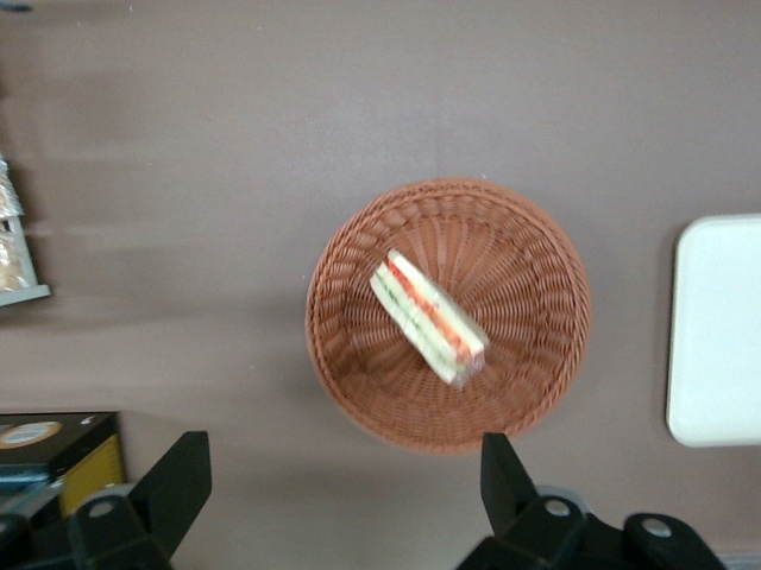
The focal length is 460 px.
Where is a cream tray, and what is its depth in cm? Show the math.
Position in the image: (716, 333)
Edges: (712, 216), (712, 445)
Size in pixels = 445 - 216 = 229 px
True size ≈ 27.2 cm
Depth = focal length · true size / size in pixels = 460 · 27.2 / 229 = 54.6 cm
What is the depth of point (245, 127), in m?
0.50
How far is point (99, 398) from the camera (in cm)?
55.4
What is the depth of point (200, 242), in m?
0.52
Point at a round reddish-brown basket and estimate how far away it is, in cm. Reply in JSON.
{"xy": [542, 355], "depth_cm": 50.8}
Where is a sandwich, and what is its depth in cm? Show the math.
Position in the image: (428, 317)
Edges: (407, 337), (447, 297)
Size in pixels = √((447 - 407)² + (337 - 297)²) = 57 px
True size ≈ 5.4 cm
Depth = focal length · true size / size in pixels = 460 · 5.4 / 57 = 43.6 cm
